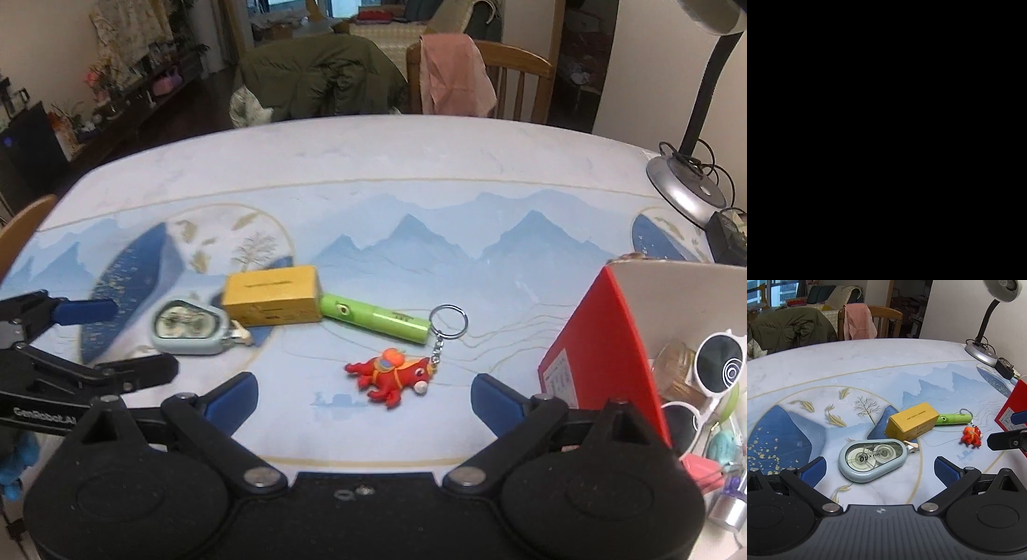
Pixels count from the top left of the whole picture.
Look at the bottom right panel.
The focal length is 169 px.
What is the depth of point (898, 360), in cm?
40.9
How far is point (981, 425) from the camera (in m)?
0.278
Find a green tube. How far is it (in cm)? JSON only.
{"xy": [954, 419], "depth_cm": 25.5}
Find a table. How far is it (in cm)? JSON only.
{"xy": [793, 367], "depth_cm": 32.7}
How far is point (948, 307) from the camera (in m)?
0.856
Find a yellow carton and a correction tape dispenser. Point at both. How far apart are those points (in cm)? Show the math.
Yellow carton: at (911, 421), depth ≈ 21.4 cm
Correction tape dispenser: at (872, 461), depth ≈ 18.5 cm
Gap in the image plane ≈ 6.7 cm
Depth gap = 21.4 - 18.5 = 2.9 cm
Distance = √(gap in the image plane² + depth gap²) = √(6.7² + 2.9²) = 7.3 cm
